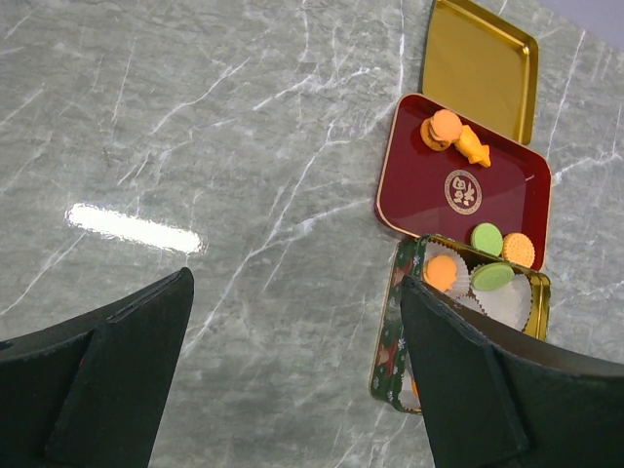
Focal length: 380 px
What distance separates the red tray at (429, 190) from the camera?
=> 44.5 cm
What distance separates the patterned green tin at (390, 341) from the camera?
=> 37.1 cm
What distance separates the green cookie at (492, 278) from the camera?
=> 42.2 cm
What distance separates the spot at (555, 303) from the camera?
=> 48.8 cm
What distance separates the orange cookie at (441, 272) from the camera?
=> 41.0 cm
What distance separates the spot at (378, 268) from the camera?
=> 41.0 cm
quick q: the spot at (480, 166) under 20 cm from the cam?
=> no
